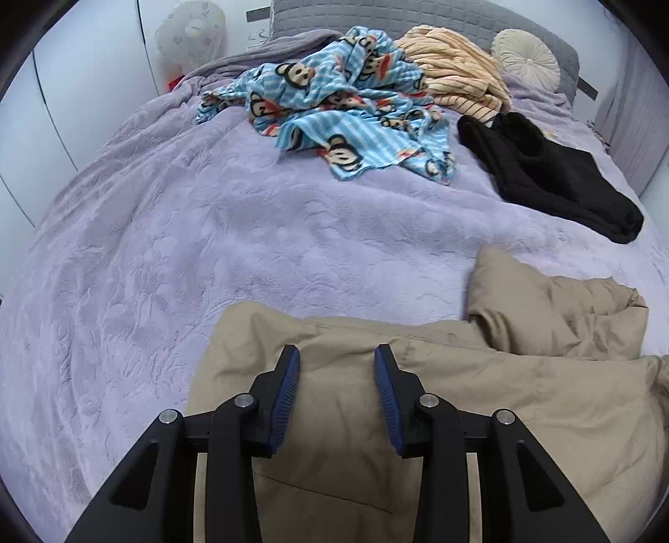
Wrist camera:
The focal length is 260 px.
Q1. I need to know if the spot at (201, 411) is closer than 7in to the camera. Return a boolean.
A1. true

Q2. What distance separates the beige padded coat at (481, 384) from the camera (inches)? Just the number.
A2. 4.3

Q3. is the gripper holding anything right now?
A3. its jaws are open and it doesn't seem to be gripping anything, though they're right over or against the beige garment.

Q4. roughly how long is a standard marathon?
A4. about 42 km

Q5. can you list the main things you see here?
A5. bed, blanket, clothes, cushion, balloon, headboard, gripper

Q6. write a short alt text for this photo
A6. a black two-fingered gripper over a bed with several garments lying on it.

Q7. Find how much deeper the spot at (251, 83) is than the purple blanket at (209, 234) in this image. Give it in inches. Just the number.
A7. 2.5

